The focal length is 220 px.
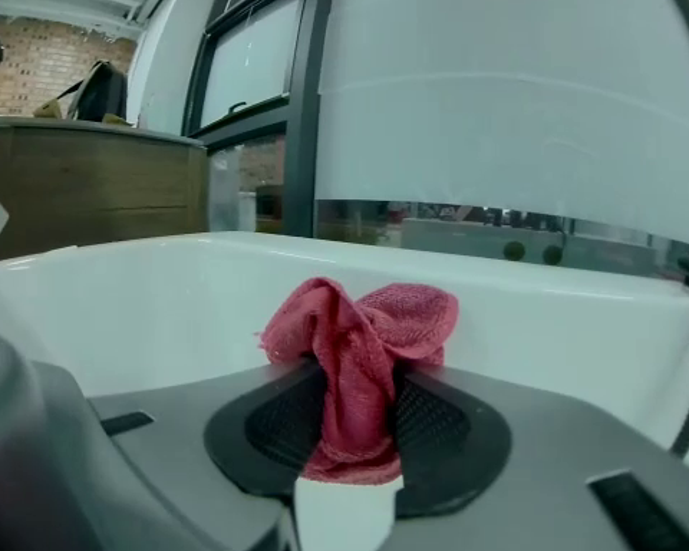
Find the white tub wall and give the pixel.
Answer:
(586, 330)

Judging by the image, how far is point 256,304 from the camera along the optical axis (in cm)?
13.6

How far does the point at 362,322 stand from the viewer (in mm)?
89

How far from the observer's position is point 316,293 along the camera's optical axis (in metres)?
0.098

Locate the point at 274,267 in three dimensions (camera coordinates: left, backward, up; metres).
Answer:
(0.041, -0.127, 0.004)

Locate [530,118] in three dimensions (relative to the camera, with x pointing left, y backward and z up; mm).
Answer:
(-449, -333, 378)

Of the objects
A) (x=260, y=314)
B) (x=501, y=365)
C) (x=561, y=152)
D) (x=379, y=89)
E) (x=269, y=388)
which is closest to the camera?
(x=269, y=388)

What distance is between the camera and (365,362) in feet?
0.288

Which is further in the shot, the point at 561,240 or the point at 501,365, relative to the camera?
the point at 561,240

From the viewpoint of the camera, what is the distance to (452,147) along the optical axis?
448 mm

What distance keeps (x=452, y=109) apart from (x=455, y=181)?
0.644 feet

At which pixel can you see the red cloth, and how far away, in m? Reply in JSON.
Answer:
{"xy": [361, 363], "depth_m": 0.089}

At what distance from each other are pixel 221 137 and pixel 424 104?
0.824m

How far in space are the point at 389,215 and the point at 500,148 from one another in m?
0.346

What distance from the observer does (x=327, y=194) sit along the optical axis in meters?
0.657

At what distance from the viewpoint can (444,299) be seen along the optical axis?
0.092m

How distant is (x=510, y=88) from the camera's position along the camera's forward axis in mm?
330

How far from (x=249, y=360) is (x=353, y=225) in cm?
56.0

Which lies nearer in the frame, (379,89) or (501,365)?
(501,365)
